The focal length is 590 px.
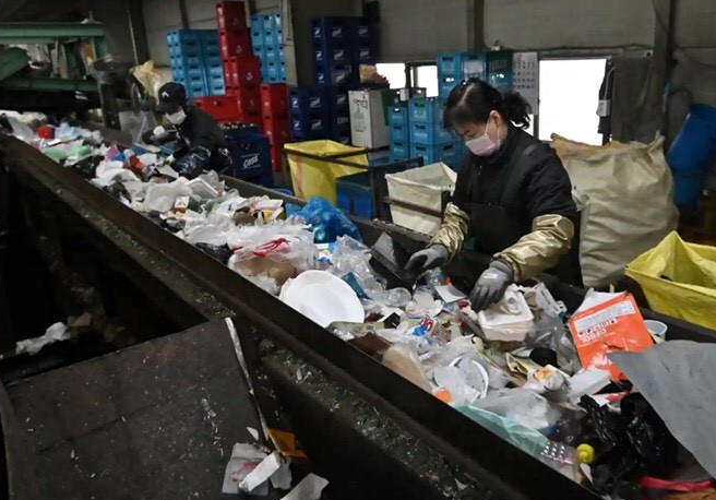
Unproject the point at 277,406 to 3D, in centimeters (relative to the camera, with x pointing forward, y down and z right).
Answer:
(152, 40, -21)

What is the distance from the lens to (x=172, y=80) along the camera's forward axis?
33.2ft

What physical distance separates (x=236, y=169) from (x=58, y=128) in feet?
6.09

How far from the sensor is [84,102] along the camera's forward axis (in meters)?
6.12

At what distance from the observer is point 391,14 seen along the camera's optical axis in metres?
7.26

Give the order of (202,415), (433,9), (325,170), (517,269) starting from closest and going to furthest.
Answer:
(202,415)
(517,269)
(325,170)
(433,9)

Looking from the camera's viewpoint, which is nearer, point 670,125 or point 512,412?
point 512,412

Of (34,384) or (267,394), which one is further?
(267,394)

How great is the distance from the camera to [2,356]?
349 cm

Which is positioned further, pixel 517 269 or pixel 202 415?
pixel 517 269

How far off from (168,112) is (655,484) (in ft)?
13.4

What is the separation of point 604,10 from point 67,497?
536 cm

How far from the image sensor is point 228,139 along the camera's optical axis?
5.47m

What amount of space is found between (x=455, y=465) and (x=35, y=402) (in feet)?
2.90

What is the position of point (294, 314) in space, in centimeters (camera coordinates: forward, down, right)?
(158, 17, -17)

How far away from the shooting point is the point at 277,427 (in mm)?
1487

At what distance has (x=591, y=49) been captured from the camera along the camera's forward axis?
5.23 metres

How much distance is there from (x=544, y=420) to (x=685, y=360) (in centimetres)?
30

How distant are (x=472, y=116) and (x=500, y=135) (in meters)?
0.14

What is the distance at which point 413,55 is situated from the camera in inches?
280

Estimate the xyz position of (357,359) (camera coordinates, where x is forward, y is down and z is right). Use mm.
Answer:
(1341, 247, -1)

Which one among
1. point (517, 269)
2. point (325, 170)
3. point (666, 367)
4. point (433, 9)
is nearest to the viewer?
point (666, 367)

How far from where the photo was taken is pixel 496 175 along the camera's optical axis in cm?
223
